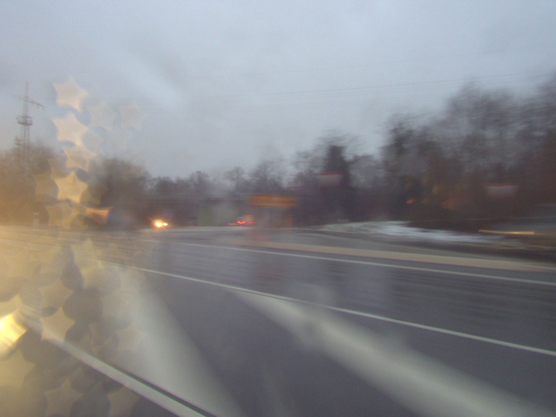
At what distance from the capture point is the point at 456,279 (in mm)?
8293

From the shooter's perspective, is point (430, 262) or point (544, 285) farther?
point (430, 262)

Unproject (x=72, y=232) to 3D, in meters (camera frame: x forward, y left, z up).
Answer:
(28.83, 15.89, -1.79)

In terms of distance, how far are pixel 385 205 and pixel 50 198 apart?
36721 millimetres

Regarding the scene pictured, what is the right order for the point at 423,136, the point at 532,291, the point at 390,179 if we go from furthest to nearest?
the point at 390,179 > the point at 423,136 > the point at 532,291

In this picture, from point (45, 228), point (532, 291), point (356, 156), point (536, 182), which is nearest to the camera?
point (532, 291)

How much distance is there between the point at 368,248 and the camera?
1086cm

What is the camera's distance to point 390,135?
40016 mm

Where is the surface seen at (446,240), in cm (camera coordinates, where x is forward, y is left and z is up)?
(2468, -1030, -190)

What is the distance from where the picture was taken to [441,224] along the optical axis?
27.2 metres

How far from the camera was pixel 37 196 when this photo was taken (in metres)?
41.4

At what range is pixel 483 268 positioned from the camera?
30.3 feet

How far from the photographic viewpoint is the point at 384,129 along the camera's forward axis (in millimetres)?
39996

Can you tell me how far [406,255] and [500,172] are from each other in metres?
10.4

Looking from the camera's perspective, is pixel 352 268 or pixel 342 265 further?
pixel 342 265

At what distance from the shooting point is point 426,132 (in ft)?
90.0

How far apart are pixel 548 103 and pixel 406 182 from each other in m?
20.6

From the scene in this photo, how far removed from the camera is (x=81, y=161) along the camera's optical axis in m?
66.3

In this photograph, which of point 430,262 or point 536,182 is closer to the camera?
point 430,262

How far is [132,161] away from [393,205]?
28.0 meters

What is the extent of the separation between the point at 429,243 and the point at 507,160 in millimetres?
7373

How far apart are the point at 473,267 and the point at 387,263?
6.50 ft

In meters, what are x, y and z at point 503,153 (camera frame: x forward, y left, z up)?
(17.79, -9.87, 2.35)
